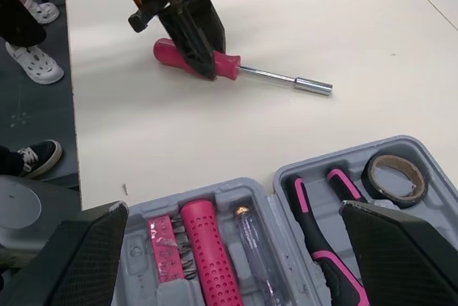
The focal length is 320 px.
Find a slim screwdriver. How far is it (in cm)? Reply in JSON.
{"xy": [166, 53], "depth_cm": 30.8}
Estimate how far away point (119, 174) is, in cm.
26.6
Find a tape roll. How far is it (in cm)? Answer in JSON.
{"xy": [381, 160], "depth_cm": 23.6}
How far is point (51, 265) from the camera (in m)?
0.06
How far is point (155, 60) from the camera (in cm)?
32.4
